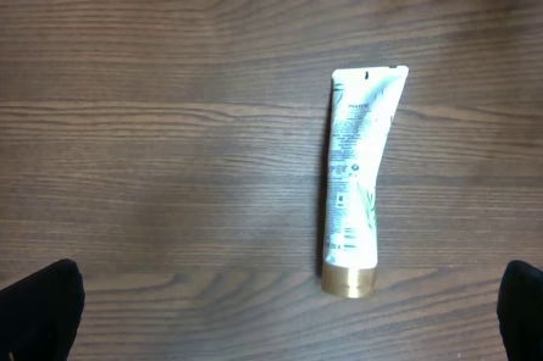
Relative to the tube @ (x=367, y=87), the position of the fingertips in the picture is lower.
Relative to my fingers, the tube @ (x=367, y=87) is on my right.
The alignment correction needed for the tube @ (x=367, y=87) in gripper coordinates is 8.0 cm to the right and 4.5 cm down.
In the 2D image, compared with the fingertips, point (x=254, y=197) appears higher.
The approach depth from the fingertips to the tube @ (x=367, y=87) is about 28.8 cm.
